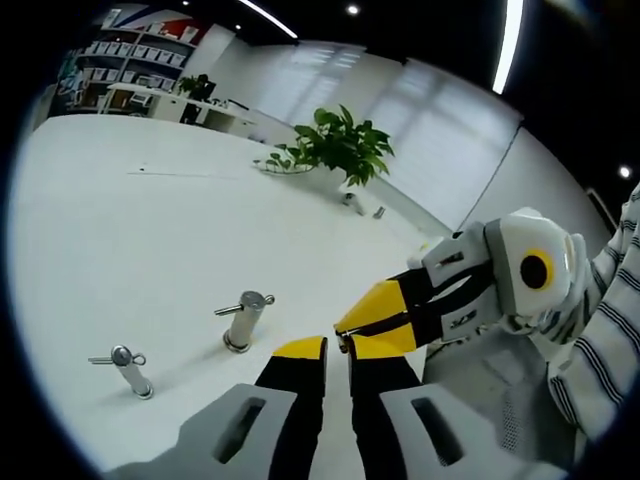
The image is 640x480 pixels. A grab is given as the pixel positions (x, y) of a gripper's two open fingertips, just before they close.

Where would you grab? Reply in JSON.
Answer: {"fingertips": [[195, 337], [273, 309]]}

